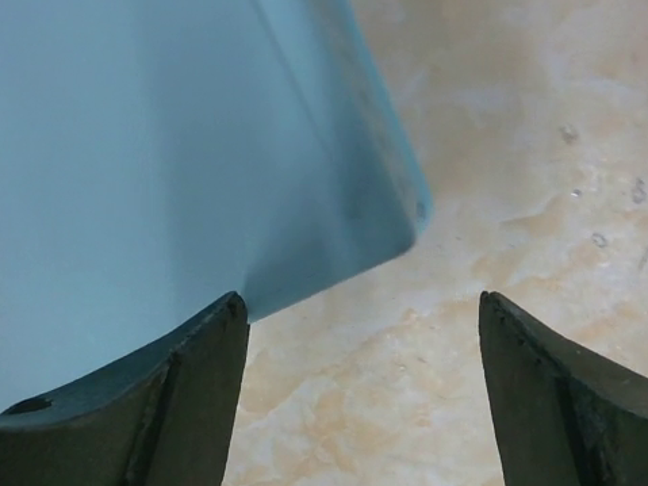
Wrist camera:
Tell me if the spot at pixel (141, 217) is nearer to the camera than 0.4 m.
yep

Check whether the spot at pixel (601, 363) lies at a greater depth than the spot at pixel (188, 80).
nope

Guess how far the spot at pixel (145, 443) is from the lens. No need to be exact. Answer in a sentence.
The spot at pixel (145, 443) has a depth from the camera of 0.08 m.

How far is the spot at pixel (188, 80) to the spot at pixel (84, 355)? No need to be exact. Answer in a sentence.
The spot at pixel (188, 80) and the spot at pixel (84, 355) sit about 0.13 m from each other.

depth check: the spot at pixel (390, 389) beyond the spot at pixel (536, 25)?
yep

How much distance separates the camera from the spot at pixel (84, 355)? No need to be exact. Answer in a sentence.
The camera sees the spot at pixel (84, 355) at a depth of 0.25 m.

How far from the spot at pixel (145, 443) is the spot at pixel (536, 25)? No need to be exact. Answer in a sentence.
The straight-line distance between the spot at pixel (536, 25) and the spot at pixel (145, 443) is 0.20 m.

